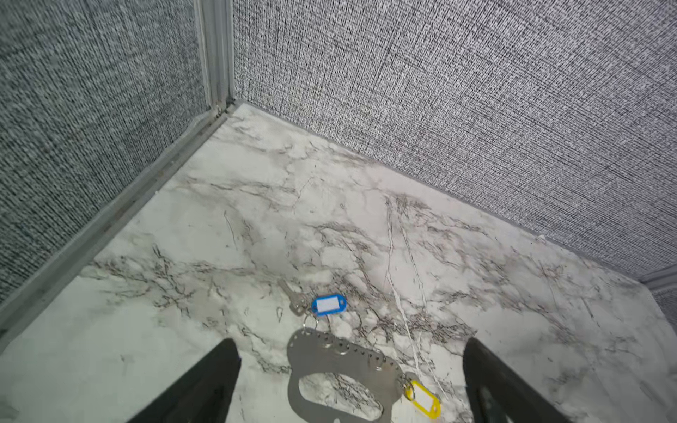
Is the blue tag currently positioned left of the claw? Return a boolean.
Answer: True
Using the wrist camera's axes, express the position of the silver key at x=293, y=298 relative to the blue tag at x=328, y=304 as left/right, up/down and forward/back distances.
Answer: 45 mm to the left, 11 mm up and 10 mm back.
